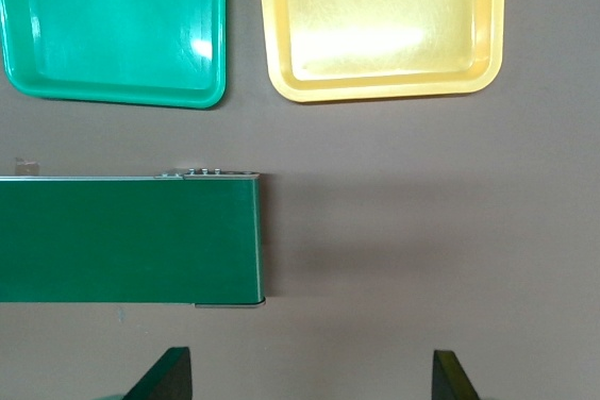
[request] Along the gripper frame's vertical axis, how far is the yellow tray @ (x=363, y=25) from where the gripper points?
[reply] 0.24 meters up
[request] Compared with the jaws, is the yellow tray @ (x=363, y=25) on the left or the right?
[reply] right
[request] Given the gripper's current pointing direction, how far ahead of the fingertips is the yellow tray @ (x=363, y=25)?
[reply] 0.34 meters
